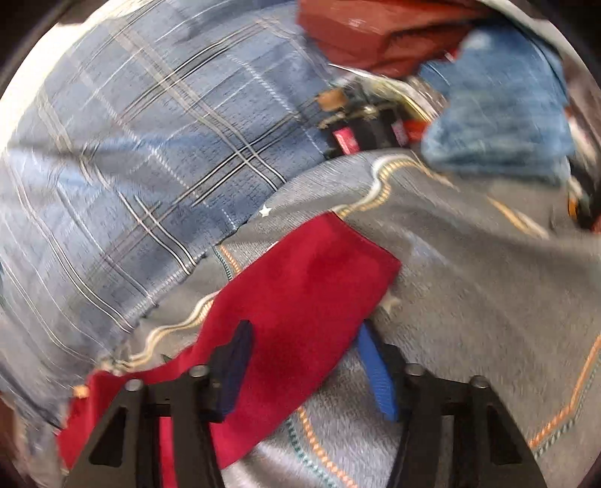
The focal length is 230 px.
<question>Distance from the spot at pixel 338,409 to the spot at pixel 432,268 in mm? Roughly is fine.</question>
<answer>92 millimetres</answer>
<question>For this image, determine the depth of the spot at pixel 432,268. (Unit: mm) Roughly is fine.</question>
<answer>117 millimetres</answer>
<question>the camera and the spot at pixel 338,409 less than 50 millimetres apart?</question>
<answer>no</answer>
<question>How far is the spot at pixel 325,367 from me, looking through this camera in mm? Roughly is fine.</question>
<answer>111 millimetres</answer>
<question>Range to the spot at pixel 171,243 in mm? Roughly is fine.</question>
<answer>255 millimetres</answer>
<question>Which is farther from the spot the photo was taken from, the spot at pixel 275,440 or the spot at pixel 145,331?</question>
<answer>the spot at pixel 145,331</answer>
